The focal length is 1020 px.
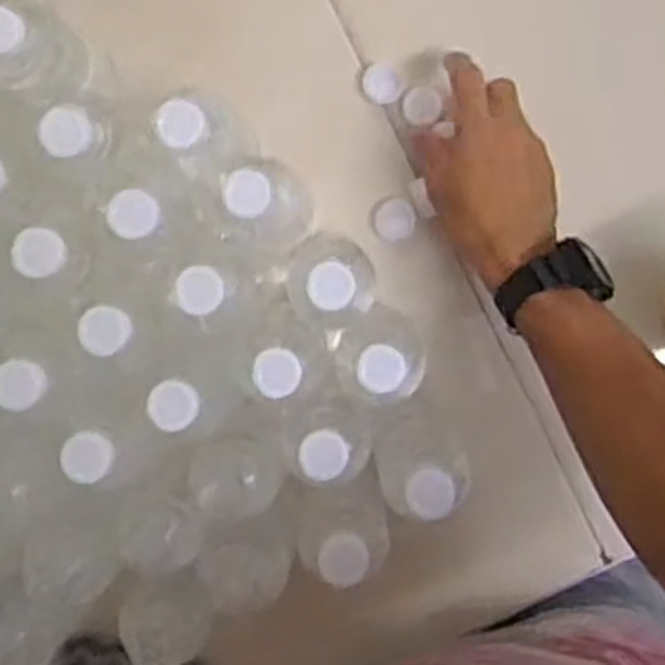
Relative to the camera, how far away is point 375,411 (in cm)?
64.0

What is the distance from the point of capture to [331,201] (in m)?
0.739

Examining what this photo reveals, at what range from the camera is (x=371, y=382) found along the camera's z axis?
0.572 m

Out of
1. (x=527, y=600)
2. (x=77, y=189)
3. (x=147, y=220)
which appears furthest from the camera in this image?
(x=527, y=600)

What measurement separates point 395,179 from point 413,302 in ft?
0.291

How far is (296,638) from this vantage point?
75.1 cm

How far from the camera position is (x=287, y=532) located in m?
0.653

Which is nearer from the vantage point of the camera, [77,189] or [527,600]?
[77,189]

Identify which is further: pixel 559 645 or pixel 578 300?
pixel 559 645

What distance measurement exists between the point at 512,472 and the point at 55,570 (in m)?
0.321

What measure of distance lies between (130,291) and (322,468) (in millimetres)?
159

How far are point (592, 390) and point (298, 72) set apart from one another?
1.078 feet

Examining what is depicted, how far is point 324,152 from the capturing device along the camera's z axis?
0.739 m

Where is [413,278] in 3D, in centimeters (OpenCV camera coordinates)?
(5.8, -3.9, 72.6)

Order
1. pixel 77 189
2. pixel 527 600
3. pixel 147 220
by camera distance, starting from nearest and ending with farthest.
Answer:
pixel 147 220 < pixel 77 189 < pixel 527 600

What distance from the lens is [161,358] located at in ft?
2.020

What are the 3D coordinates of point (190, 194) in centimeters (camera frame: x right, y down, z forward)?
(-8.6, -8.4, 62.1)

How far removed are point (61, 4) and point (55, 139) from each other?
232 millimetres

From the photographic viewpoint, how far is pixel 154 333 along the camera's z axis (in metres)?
0.616

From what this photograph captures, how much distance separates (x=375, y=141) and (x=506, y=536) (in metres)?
0.296

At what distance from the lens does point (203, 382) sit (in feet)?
2.037

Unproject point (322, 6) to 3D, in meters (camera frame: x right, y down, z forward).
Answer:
(-0.007, -0.237, 0.734)

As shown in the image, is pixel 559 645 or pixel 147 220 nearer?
pixel 147 220
